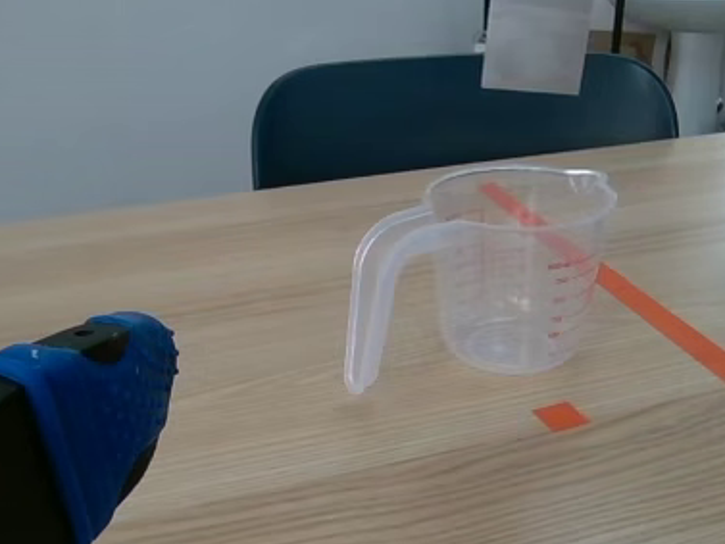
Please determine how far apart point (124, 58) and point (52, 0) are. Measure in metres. Straight line: 0.131 metres.
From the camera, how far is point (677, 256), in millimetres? It's 515 millimetres away.
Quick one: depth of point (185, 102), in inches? I'd estimate 53.5 inches.
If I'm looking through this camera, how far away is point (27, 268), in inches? About 21.6 inches from the camera.
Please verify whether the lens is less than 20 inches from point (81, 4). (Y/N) N
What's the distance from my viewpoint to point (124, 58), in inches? Around 49.7 inches.
